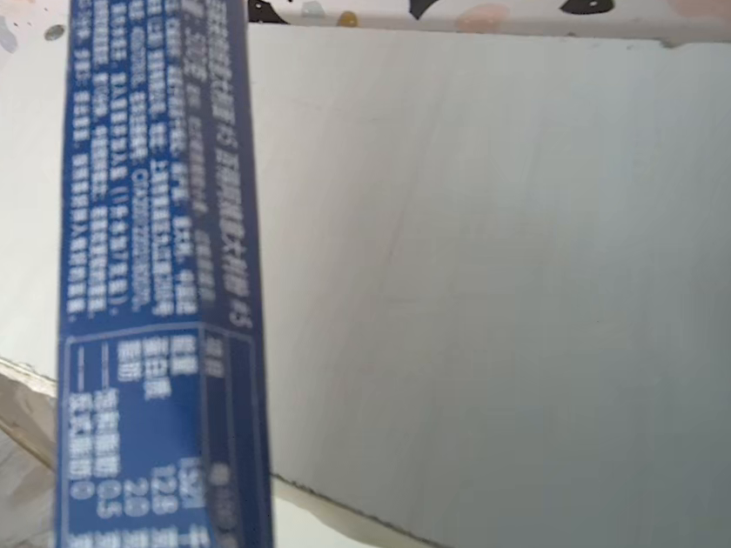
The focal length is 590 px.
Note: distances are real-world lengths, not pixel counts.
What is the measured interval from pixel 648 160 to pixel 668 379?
0.245ft

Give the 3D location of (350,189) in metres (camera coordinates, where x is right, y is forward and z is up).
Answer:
(-0.008, 0.222, 0.029)

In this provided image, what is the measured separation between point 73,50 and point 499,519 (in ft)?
0.459

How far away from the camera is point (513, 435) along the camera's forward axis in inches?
6.79

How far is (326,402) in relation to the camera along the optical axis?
0.175 metres

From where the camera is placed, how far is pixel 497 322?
0.191 metres

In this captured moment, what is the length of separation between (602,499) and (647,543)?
0.011 meters

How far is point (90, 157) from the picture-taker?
6.7cm

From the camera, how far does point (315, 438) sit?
16.9 cm

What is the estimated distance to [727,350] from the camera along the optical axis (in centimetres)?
18.8

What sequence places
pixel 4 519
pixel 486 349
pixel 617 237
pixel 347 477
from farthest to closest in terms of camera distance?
pixel 4 519, pixel 617 237, pixel 486 349, pixel 347 477

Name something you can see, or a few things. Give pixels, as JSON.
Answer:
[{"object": "long narrow Barilla box", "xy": [160, 279]}]

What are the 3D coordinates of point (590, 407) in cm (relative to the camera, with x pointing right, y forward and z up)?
(5.2, 17.8, -3.1)

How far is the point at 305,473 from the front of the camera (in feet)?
0.537

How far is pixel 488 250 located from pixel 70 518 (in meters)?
0.167

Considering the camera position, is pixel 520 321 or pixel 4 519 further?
pixel 4 519

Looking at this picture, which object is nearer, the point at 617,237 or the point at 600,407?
the point at 600,407

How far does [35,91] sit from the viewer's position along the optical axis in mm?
266
